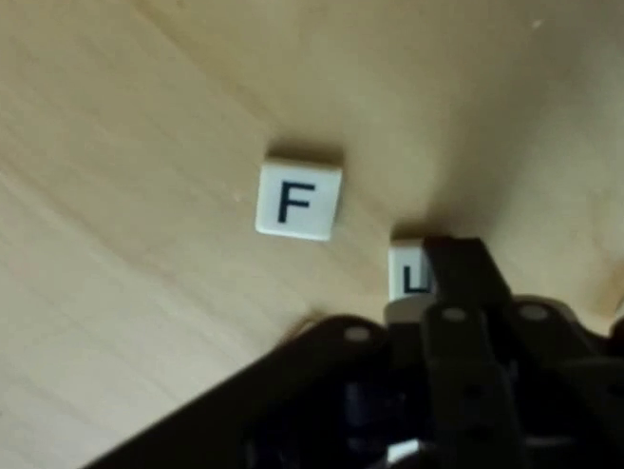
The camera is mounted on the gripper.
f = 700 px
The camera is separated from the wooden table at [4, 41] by 154mm.
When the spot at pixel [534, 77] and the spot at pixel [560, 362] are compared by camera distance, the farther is the spot at pixel [534, 77].
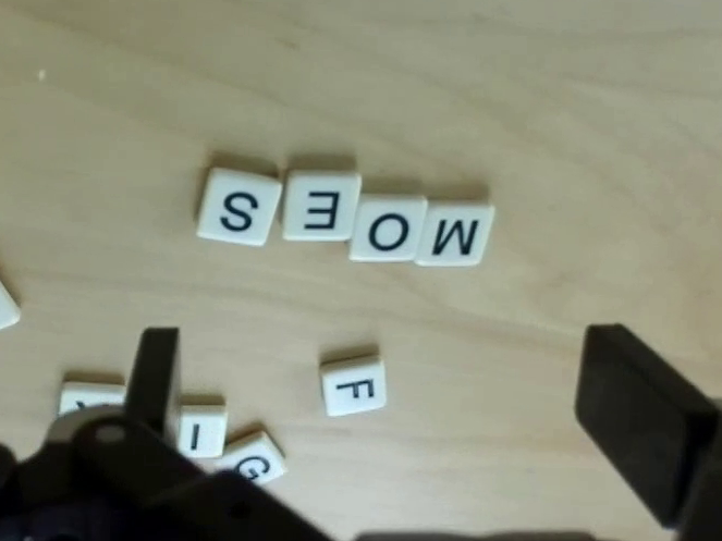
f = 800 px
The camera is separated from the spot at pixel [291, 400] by 247mm.
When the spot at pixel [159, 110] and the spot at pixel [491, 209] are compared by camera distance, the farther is the spot at pixel [491, 209].
